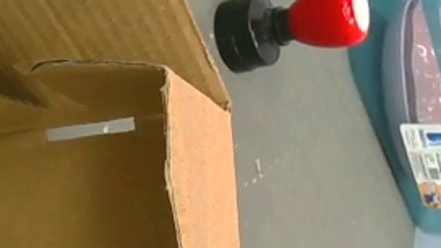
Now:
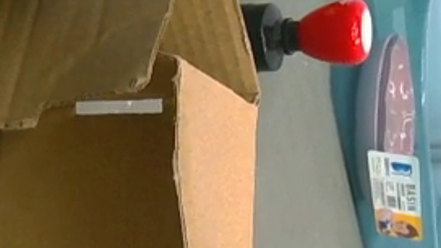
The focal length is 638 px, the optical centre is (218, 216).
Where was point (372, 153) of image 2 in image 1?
[404, 126]
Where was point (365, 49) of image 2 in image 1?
[361, 27]
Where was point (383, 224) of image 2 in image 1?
[429, 197]
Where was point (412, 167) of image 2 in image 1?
out of view
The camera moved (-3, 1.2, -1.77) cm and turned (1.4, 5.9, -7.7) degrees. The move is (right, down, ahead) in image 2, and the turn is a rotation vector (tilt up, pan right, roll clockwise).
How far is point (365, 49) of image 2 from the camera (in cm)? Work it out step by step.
Match in image 1: (361, 27)
Lens distortion: small
With the camera's turn undone = (361, 27) rotated by (-1.4, -5.9, 7.7) degrees = (315, 63)
Disparity in x = 315 − 365 = -50 px
Pixels from centre = 315 − 218 = 97 px
Depth = (focal length × move right − pixels from centre × move ahead) ÷ disparity = (638 × (-3) − 97 × (-1.77)) ÷ (-50) = (-1914 − (-171.69)) ÷ (-50) = -1742.31 ÷ (-50) = 34.8 cm
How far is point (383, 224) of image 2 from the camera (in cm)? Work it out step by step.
Match in image 1: (429, 197)
Lens distortion: small
With the camera's turn undone = (429, 197) rotated by (-1.4, -5.9, 7.7) degrees = (358, 236)
Disparity in x = 358 − 383 = -25 px
Pixels from centre = 358 − 218 = 140 px
Depth = (focal length × move right − pixels from centre × move ahead) ÷ disparity = (638 × (-3) − 140 × (-1.77)) ÷ (-25) = (-1914 − (-247.8)) ÷ (-25) = -1666.2 ÷ (-25) = 66.6 cm
